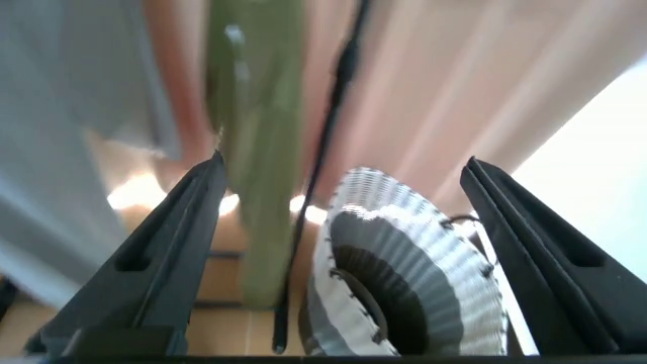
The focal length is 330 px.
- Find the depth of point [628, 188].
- 67.4 cm.
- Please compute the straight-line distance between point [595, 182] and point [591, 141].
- 9.5 cm.
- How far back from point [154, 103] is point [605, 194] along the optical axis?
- 15.2 cm.
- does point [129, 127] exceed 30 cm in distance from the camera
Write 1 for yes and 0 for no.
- 1
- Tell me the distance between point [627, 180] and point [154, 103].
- 94.1 cm.
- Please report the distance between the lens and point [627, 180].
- 67.7 cm.
